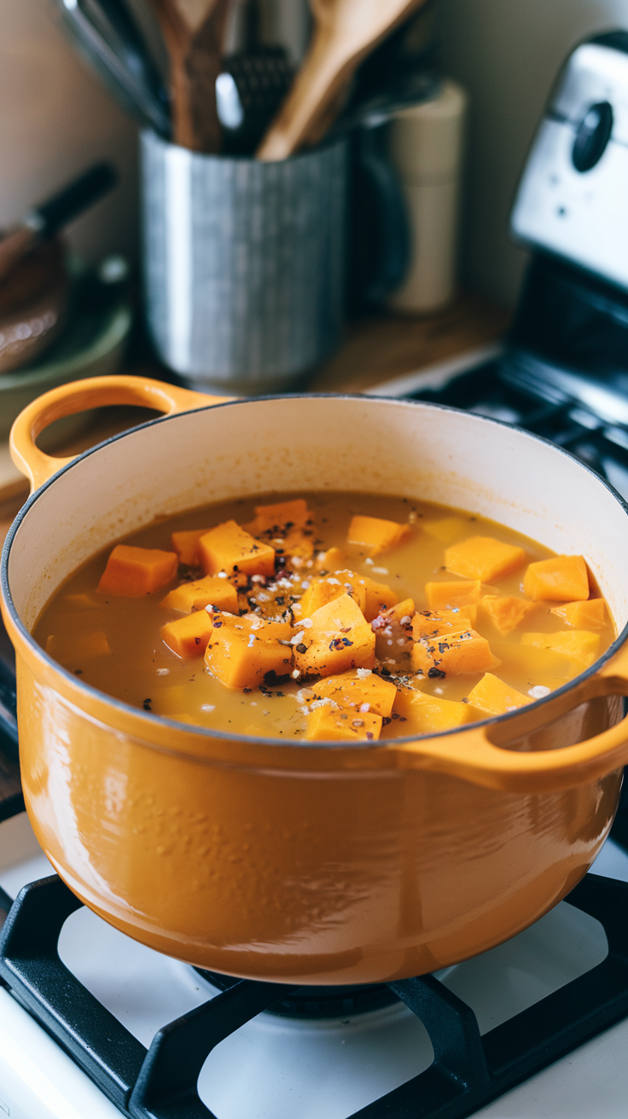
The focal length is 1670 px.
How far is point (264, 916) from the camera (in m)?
0.606
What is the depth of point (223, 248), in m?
0.974
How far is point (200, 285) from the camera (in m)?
0.992
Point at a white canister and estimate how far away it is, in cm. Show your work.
Pixel: (429, 194)
Endpoints: (424, 311), (447, 78)
Size in the image = √((447 − 424)² + (311 − 78)²) = 234 px
Actual size ≈ 15.2 cm
Distance from the camera = focal length × actual size ÷ size in the image = 1670 × 15.2 ÷ 234 = 108.5 cm
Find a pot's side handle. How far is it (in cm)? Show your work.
Pixel: (90, 401)
Endpoints: (9, 443), (226, 397)
Size in the image = √((226 − 9)² + (443 − 397)²) = 222 px
Actual size ≈ 10.2 cm
Distance from the camera = focal length × actual size ÷ size in the image = 1670 × 10.2 ÷ 222 = 76.7 cm
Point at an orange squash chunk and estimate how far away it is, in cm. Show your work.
Pixel: (247, 650)
Endpoints: (205, 652), (291, 648)
Size in the image = √((291 − 205)² + (652 − 648)²) = 86 px
Actual size ≈ 3.8 cm
Distance from the camera = focal length × actual size ÷ size in the image = 1670 × 3.8 ÷ 86 = 73.8 cm
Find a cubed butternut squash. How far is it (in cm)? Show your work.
Pixel: (453, 655)
Endpoints: (412, 657), (496, 657)
Size in the image = 496 − 412 = 84 px
Actual size ≈ 3.7 cm
Distance from the camera = focal length × actual size ÷ size in the image = 1670 × 3.7 ÷ 84 = 73.6 cm
